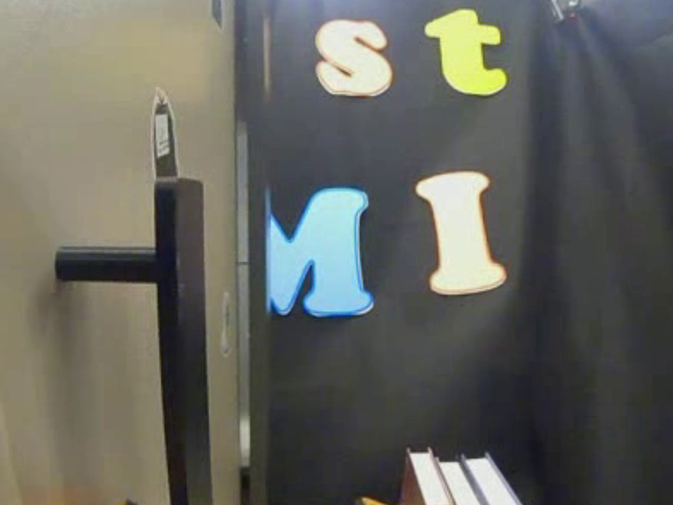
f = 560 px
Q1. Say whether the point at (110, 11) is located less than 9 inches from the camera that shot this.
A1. Yes

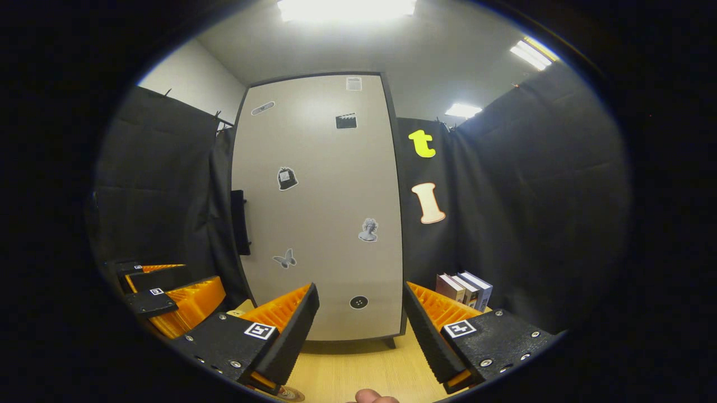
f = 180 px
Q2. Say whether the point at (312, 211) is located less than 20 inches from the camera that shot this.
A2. Yes

